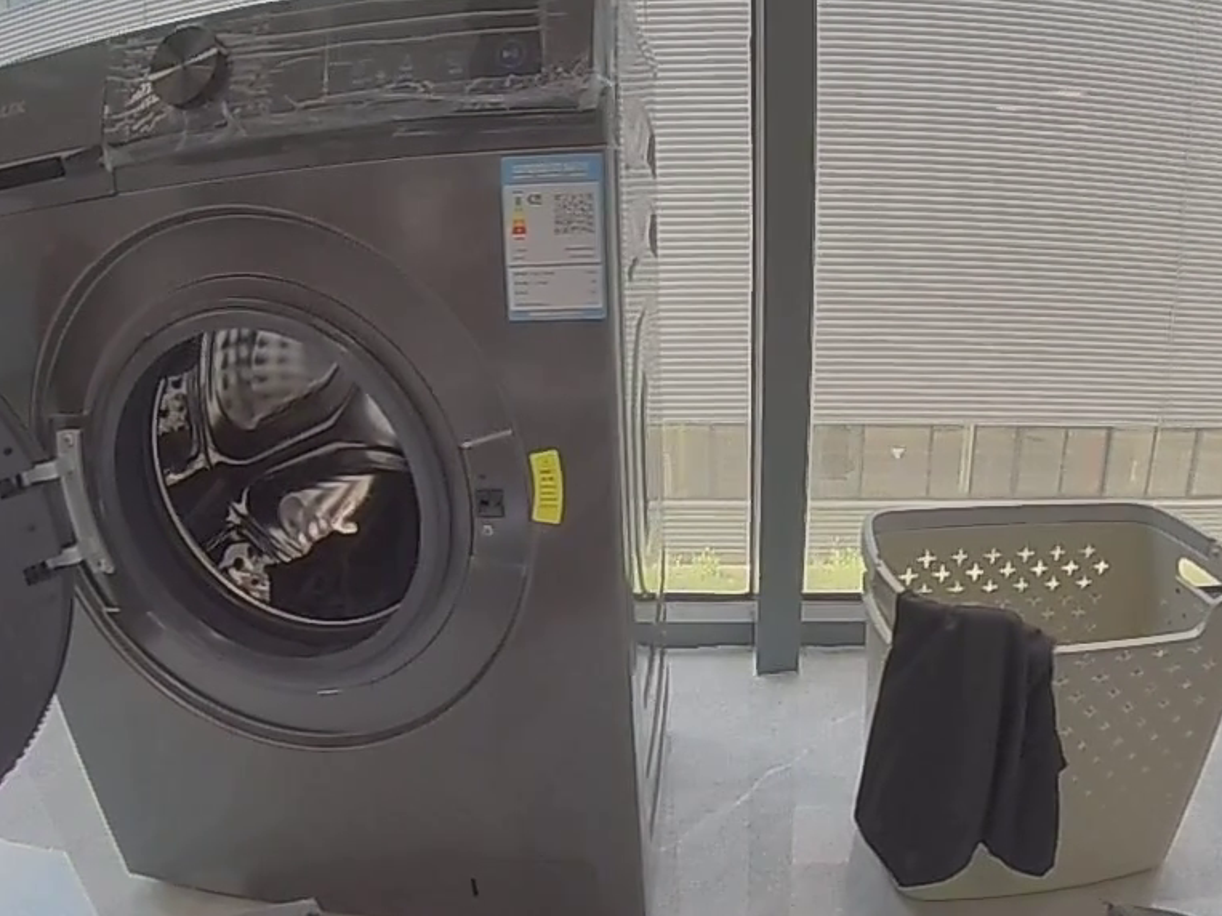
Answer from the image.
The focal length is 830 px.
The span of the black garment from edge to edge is 0.172 meters.
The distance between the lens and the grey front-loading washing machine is 0.691 meters.
